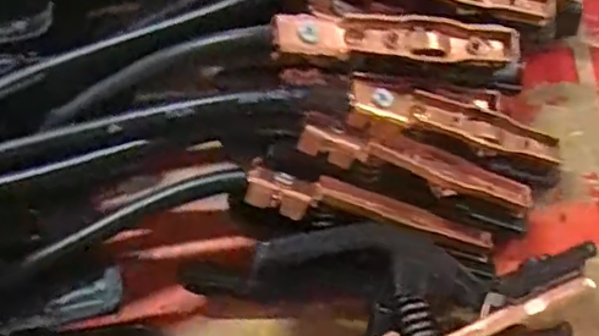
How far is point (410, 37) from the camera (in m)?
0.256
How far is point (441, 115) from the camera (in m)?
0.269
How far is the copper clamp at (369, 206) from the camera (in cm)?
26.5
